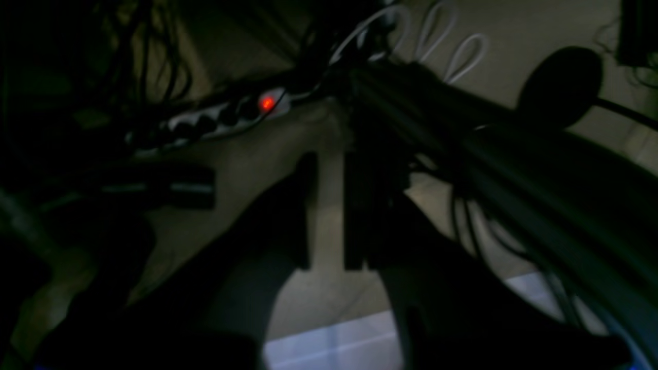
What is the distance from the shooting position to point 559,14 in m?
0.671

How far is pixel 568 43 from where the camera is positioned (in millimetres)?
714

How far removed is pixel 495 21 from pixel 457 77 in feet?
0.464

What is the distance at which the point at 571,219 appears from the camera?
6.23 inches

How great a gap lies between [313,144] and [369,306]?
2.571ft

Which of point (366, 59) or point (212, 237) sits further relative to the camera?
point (212, 237)

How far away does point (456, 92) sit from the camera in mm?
302

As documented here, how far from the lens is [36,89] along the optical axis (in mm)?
549

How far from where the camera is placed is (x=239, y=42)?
1.893 ft

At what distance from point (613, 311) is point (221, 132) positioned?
0.581m

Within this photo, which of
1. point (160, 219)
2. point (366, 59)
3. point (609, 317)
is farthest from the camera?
point (160, 219)

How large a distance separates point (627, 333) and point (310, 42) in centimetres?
61.8

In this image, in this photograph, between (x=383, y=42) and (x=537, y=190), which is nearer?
(x=537, y=190)

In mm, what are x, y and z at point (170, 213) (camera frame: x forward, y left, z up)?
(795, 467, -73)

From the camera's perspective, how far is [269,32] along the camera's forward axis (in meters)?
0.576

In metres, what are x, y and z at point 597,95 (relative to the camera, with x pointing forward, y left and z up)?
(0.811, -0.776, 0.272)

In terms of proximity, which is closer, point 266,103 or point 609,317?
point 609,317

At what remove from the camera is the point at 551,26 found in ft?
2.245

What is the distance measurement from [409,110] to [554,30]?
0.669 m

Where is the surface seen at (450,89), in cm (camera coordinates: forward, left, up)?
(31.4, -13.1, 11.1)

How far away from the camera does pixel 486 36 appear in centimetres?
67.3

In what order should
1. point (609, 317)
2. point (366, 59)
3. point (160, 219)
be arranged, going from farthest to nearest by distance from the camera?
point (160, 219)
point (366, 59)
point (609, 317)

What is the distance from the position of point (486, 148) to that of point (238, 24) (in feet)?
1.807
